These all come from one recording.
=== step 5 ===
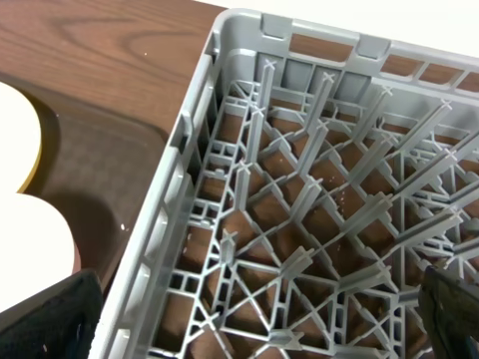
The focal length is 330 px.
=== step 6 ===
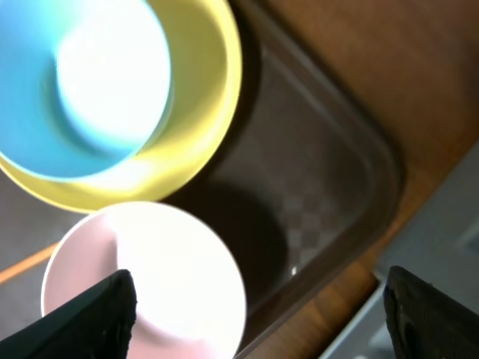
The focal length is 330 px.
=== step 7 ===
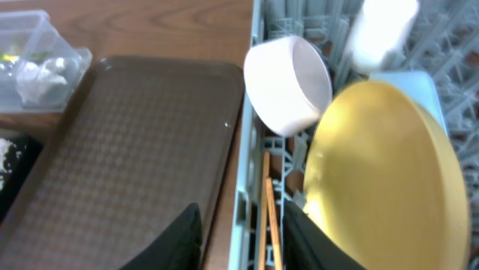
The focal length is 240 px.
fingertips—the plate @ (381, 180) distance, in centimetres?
14.5 centimeters.
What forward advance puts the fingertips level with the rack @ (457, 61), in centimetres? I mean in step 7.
26.5 centimeters.
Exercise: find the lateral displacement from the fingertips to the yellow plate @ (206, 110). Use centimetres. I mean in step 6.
Left by 3.2 centimeters.
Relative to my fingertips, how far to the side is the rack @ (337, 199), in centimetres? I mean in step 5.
Right by 8.3 centimeters.
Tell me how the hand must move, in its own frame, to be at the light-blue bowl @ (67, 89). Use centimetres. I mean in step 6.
Left by 13.1 centimeters; up by 3.3 centimeters; forward by 15.8 centimeters.
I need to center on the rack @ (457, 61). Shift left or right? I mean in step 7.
Right.
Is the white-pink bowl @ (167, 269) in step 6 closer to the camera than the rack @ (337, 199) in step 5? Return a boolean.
True
